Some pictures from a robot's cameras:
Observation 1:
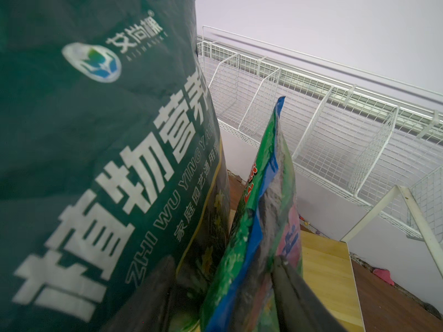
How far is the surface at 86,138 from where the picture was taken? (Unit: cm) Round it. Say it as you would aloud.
Seven centimetres.
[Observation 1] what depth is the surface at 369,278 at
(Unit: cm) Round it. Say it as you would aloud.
Forty-nine centimetres.
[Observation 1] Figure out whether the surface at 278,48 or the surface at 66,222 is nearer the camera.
The surface at 66,222.
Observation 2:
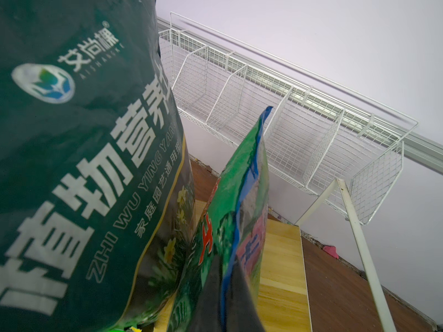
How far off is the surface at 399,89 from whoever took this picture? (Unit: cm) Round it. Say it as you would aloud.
Thirty-one centimetres.
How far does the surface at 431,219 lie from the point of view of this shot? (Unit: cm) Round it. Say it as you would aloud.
Thirty-nine centimetres.
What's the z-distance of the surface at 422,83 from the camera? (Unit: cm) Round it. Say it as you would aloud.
Twenty-nine centimetres.
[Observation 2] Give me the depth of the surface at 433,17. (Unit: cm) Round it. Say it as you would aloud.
Twenty-five centimetres.
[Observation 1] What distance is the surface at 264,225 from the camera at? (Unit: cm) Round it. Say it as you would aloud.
Nine centimetres.
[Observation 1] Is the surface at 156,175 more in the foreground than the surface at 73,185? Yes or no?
No.
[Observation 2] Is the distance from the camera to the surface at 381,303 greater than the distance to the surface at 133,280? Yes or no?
Yes.
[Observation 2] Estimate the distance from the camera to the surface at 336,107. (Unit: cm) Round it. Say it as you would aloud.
Thirty-five centimetres.
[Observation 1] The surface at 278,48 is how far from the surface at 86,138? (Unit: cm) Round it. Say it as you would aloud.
Forty-three centimetres.
